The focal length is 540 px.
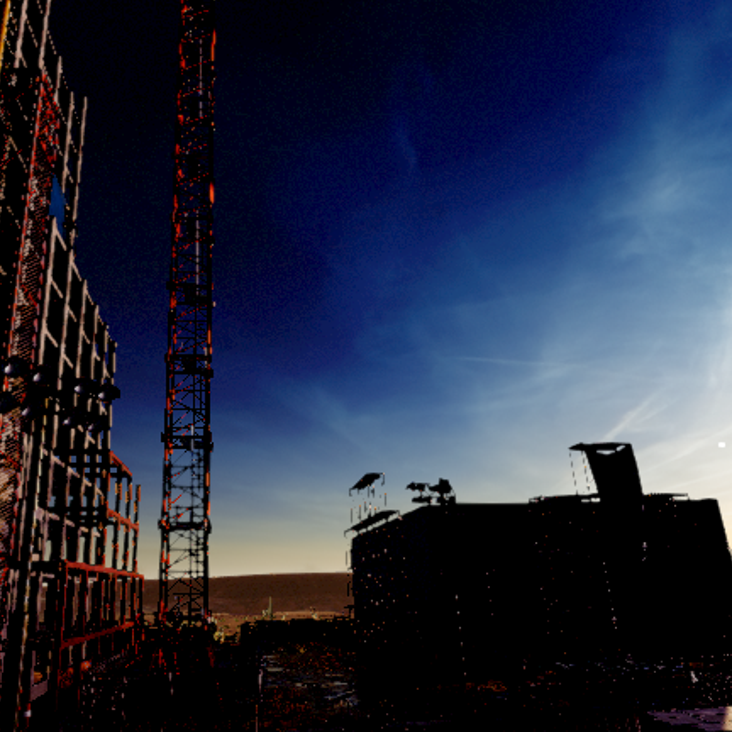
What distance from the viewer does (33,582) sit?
3090 cm

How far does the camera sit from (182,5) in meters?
44.4

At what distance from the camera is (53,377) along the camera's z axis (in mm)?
12059

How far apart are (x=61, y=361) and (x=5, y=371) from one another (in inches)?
1169

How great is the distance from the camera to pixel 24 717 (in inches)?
794

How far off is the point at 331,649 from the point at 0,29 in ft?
171

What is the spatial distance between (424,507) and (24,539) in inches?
1271

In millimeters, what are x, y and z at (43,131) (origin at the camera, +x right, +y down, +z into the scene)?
(-17909, -12672, 29640)

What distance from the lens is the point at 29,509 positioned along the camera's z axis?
11.5 m

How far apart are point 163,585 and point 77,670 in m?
6.94

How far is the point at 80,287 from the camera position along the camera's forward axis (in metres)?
43.8

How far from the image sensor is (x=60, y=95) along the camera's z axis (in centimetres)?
5607

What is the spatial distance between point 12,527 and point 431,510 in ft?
91.4

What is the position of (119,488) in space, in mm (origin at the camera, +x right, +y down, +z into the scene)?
(-18873, 9474, 38368)

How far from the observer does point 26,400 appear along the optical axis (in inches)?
457

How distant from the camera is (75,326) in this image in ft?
139

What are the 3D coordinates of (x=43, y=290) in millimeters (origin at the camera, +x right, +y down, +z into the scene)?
(-21706, -4868, 34701)
